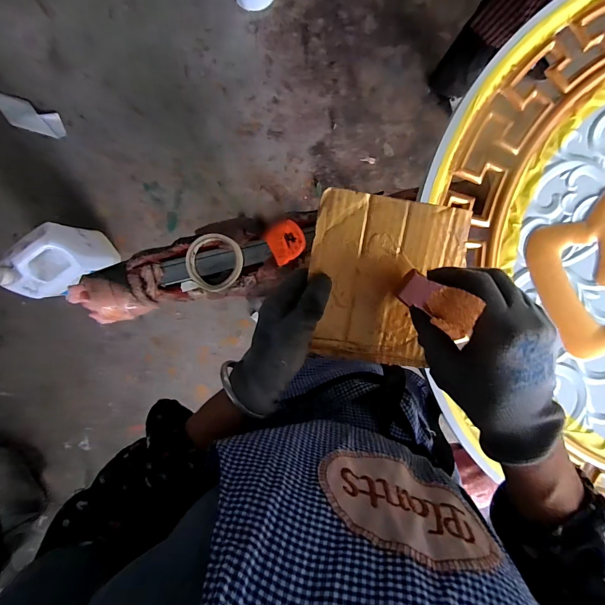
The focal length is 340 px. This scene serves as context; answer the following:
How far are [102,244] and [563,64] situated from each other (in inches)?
51.74

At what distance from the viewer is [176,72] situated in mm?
1371

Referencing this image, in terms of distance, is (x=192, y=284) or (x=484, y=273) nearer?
(x=484, y=273)

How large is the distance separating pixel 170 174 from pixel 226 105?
359mm

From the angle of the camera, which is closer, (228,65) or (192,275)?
(192,275)

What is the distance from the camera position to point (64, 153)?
4.336ft

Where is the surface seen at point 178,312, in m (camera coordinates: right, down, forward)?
(-0.490, 0.041, 1.336)

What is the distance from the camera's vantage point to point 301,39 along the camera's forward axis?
4.322 feet

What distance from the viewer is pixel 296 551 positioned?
7.27 inches

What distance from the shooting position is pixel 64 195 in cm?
131.5

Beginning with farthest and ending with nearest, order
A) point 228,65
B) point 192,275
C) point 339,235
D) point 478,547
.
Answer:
point 228,65
point 192,275
point 339,235
point 478,547

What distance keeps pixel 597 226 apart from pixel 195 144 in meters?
1.35

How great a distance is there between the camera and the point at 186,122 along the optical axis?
1.37 m

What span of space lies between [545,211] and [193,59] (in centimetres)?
146.0

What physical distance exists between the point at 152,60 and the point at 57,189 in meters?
0.65

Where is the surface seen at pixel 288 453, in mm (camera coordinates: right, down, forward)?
(-10, 111, 249)

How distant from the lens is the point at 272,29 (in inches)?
51.53

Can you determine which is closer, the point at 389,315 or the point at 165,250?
the point at 389,315

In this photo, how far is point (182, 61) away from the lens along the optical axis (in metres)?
1.37

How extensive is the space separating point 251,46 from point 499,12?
0.96 metres

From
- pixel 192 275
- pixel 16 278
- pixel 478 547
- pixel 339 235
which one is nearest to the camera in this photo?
pixel 478 547

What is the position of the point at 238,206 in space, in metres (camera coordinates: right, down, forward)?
(-0.247, -0.371, 1.309)

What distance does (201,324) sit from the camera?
4.551 ft
